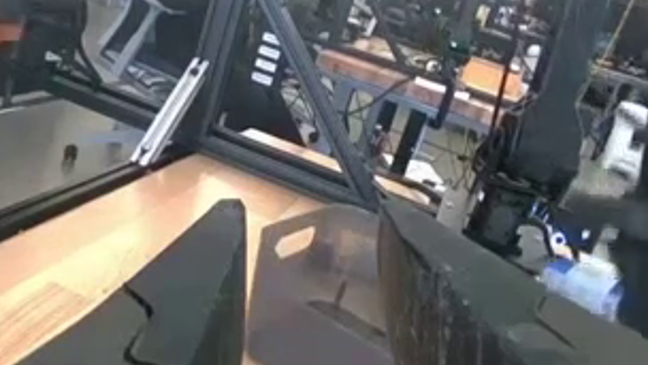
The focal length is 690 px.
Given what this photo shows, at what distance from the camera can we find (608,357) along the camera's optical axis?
0.217 ft

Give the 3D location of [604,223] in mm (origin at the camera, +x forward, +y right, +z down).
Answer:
(474, 182, 26)

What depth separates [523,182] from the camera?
744 mm

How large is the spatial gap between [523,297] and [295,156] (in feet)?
2.488

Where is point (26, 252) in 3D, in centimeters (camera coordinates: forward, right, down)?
(47.1, -21.3, 5.1)

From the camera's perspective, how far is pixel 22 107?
3309 mm

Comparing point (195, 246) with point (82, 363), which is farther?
point (195, 246)

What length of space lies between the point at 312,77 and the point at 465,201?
217 mm

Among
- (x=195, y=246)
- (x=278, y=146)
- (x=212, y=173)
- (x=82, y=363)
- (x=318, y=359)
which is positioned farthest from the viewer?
(x=278, y=146)

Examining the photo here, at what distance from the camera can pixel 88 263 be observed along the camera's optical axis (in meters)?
0.486

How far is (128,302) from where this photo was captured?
7.3 centimetres

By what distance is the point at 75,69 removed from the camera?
86.5 centimetres

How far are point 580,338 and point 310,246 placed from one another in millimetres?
425

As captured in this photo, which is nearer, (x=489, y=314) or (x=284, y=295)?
(x=489, y=314)

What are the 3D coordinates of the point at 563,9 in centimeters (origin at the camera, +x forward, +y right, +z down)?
(67.8, 23.0, -16.8)

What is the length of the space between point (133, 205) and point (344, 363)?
0.279 metres

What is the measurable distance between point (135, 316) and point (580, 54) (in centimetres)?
68.0

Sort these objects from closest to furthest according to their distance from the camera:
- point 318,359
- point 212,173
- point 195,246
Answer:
point 195,246 → point 318,359 → point 212,173

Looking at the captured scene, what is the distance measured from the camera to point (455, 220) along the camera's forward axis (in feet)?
2.549

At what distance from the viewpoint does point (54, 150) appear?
116.19 inches

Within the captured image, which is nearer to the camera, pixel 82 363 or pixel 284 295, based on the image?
pixel 82 363

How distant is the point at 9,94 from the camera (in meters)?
3.272

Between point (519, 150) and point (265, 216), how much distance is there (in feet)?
0.865
